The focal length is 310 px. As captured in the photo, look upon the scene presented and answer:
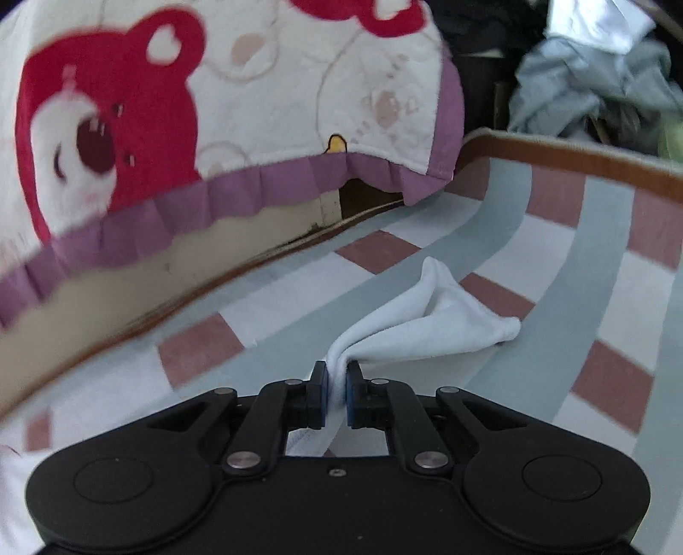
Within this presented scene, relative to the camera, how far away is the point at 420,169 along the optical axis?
30.7 cm

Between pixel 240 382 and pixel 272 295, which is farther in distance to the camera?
pixel 272 295

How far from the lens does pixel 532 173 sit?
1.000ft

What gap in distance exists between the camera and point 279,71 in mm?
245

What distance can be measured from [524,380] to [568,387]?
0.114 feet

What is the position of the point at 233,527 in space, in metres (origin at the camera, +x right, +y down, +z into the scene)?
(-0.016, 0.037, 0.039)

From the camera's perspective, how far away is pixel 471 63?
279 millimetres

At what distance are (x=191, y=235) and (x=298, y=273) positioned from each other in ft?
0.373

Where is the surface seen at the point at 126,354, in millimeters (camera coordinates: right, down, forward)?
(-186, 55, 240)

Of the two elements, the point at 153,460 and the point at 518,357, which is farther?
the point at 518,357

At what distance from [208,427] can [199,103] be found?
0.260 metres

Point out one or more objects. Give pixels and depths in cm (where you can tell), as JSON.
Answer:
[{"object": "sleeve", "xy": [427, 325]}, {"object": "striped mat", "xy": [555, 256], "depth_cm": 26.8}, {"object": "bear-print quilt", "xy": [214, 107], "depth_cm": 22.8}]

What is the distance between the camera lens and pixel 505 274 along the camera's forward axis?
26.7 cm

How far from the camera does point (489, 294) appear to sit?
249 mm

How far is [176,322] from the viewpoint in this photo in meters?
0.269

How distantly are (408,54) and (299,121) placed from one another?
0.436 ft

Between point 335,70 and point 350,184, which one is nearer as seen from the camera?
point 335,70

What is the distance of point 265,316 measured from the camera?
264mm
